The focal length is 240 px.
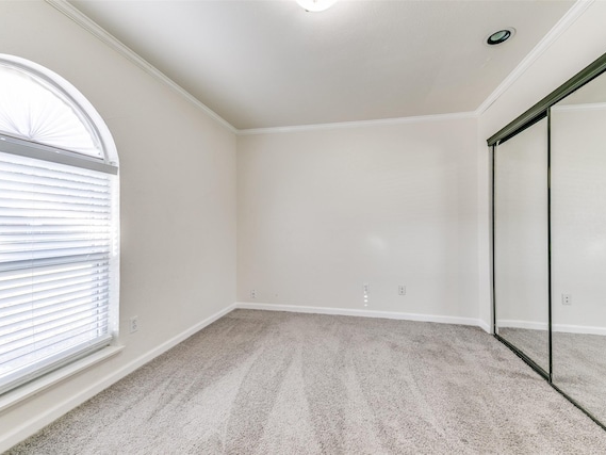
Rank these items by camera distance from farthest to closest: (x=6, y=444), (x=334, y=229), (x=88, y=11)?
(x=334, y=229) > (x=88, y=11) > (x=6, y=444)

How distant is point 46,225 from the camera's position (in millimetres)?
1639

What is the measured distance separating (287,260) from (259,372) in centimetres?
168

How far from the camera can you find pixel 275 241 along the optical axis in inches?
141

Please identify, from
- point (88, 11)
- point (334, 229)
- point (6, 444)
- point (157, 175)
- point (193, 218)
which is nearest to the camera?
point (6, 444)

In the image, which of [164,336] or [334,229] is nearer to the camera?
[164,336]

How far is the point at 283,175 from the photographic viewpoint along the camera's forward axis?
11.6 feet

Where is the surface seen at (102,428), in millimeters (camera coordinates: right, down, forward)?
(-1186, 1198, 1514)

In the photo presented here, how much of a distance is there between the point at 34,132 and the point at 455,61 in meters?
3.08

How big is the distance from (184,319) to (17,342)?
50.0 inches

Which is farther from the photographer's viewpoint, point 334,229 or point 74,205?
point 334,229

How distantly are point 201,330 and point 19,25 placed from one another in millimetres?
2757

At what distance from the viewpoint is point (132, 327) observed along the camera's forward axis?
6.87ft

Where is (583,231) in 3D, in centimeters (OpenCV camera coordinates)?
(184, 3, 152)

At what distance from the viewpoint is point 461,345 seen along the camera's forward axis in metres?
2.41

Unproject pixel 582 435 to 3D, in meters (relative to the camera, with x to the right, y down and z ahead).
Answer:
(1.60, 1.19, 1.33)

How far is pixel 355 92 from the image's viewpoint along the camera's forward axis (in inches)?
99.0

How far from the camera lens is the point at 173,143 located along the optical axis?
8.20 feet

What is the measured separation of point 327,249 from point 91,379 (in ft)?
8.41

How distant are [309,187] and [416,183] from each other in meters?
1.42

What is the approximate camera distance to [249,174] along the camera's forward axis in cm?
366

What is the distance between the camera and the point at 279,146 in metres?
3.56

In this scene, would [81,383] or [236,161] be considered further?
[236,161]
